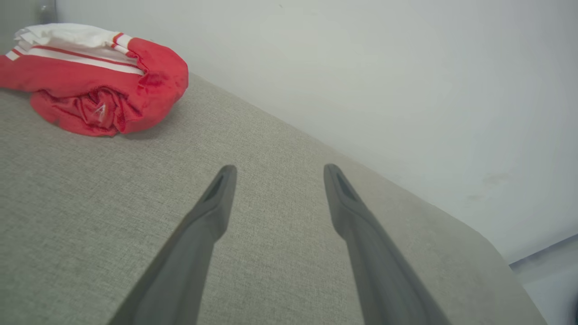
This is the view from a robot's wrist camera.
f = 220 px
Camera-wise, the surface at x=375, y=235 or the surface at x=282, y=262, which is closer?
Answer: surface at x=375, y=235
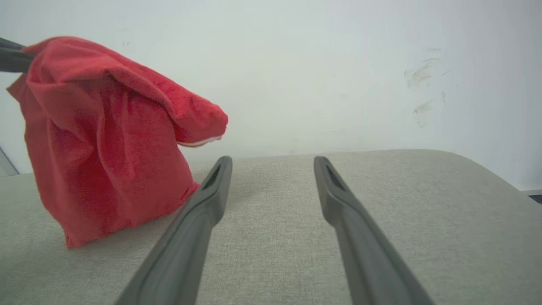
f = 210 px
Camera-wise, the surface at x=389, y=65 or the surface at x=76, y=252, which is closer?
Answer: surface at x=76, y=252
